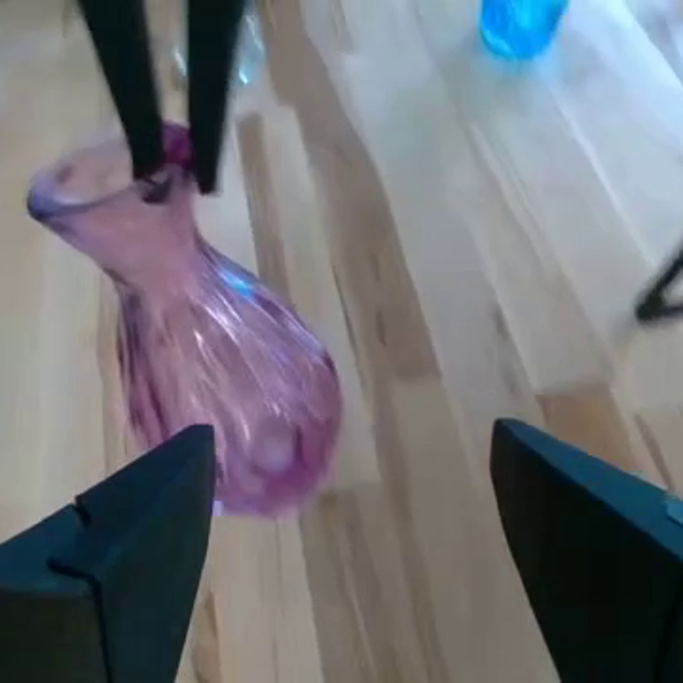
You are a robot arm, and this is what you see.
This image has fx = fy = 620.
Looking at this image, would you say the pink fluted vase sits to the right of the gripper? Return JSON.
=> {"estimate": false}
Does a forward move of 3 cm leave the gripper's fingertips short of the pink fluted vase? Return JSON.
=> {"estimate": true}
